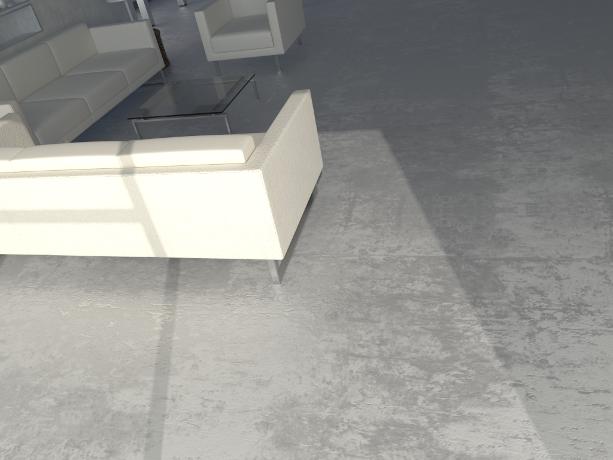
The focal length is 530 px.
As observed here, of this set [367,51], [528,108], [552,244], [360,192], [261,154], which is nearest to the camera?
[261,154]

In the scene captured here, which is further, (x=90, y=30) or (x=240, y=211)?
(x=90, y=30)

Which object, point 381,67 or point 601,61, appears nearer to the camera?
point 601,61

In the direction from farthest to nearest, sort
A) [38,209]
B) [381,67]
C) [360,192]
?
[381,67] > [360,192] > [38,209]

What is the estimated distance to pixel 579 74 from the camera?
361 centimetres

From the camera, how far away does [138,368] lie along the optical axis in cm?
210

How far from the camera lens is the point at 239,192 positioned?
209cm

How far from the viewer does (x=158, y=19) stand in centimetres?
763

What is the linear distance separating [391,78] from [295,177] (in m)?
2.13

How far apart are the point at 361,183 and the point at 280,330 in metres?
1.13

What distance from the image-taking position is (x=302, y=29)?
16.9 feet

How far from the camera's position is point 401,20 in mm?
5432

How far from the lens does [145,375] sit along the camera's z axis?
2058mm

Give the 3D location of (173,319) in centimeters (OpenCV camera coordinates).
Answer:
(-57, 39, 230)

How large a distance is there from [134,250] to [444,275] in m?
1.38

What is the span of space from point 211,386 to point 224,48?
11.7ft

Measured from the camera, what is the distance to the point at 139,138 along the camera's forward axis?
13.2 feet

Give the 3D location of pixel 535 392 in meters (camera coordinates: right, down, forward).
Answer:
(0.74, 0.52, 1.71)

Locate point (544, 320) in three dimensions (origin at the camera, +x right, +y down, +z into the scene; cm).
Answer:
(87, 33, 193)

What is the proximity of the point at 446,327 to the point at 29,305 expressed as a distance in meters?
1.95

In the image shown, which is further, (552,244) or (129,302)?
(129,302)

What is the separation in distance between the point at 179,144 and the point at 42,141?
6.16ft

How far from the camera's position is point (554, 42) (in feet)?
13.7
